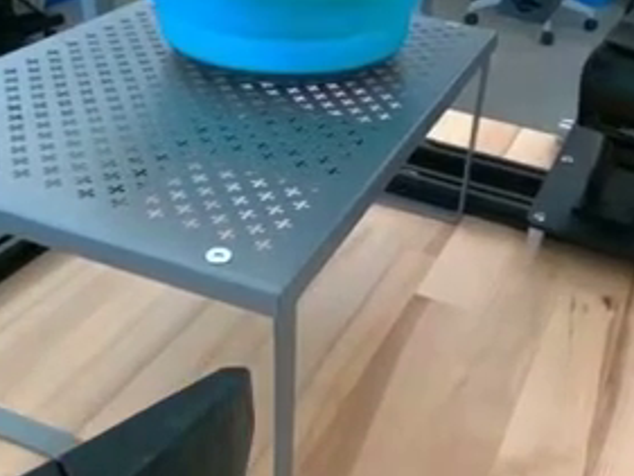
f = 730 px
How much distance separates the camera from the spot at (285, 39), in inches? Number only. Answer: 15
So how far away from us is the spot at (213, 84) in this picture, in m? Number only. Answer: 0.40
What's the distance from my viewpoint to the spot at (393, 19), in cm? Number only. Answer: 39
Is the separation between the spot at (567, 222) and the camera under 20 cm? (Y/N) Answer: N.
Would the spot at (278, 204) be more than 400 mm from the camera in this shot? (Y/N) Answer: N.
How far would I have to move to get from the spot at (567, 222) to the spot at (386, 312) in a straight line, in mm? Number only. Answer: 166
